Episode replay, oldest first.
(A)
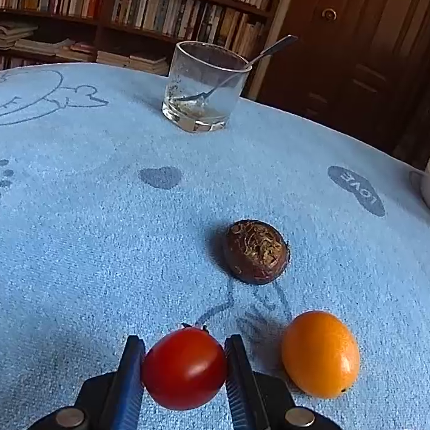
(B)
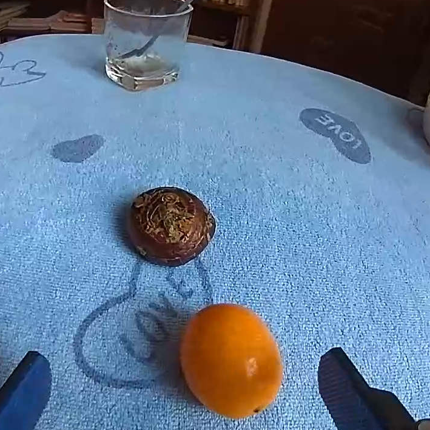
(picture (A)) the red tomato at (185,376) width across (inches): 1.1
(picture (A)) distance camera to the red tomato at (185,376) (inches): 4.2
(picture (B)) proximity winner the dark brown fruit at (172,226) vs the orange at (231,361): orange
